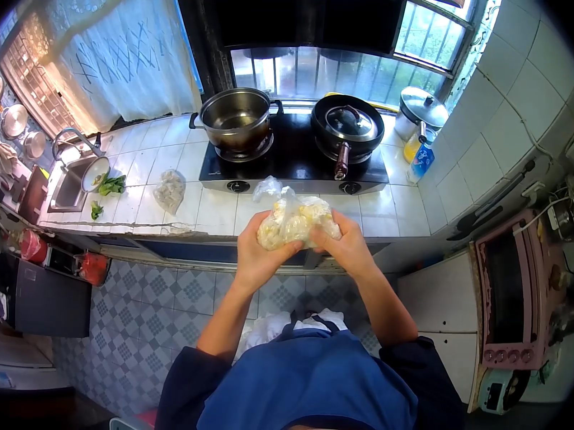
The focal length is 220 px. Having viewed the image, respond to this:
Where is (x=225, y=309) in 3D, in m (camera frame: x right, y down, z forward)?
(-0.099, 0.154, 0.326)

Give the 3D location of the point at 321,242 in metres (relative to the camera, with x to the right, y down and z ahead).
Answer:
(0.051, 0.040, 0.322)

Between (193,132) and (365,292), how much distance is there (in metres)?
1.01

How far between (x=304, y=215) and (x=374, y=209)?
568mm

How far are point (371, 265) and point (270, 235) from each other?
16.3 centimetres

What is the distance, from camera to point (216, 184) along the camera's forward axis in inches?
31.47

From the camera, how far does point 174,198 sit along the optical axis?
0.78m

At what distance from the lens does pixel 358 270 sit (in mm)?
313

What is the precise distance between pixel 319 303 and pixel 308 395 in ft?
4.04

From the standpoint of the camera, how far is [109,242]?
126.8 cm

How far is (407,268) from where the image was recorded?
4.161 feet

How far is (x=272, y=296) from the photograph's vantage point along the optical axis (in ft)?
4.49

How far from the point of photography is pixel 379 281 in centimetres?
31.7

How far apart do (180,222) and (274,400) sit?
73.0cm

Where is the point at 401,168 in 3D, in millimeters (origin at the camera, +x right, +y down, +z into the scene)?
(525, -215, 904)

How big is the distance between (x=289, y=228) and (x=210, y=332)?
0.23m

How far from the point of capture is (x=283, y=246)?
332 mm

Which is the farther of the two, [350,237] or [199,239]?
[199,239]

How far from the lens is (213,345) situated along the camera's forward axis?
32.4cm
